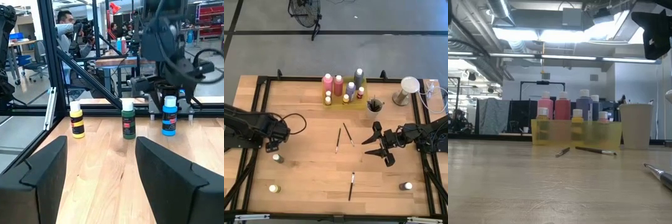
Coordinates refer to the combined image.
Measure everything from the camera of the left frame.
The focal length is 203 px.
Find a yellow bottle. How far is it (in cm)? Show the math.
Position in the image: (76, 122)
Endpoints: (74, 101), (78, 137)
Size in the image = sqrt((78 - 74)**2 + (137 - 101)**2) = 36 px
Actual size ~ 10.0 cm
Depth = focal length * actual size / size in the image = 203 * 10.0 / 36 = 56.4 cm
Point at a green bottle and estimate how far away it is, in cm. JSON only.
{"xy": [128, 122], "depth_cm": 50.8}
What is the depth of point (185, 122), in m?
0.58
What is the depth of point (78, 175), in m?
0.41
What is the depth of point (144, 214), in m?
0.31
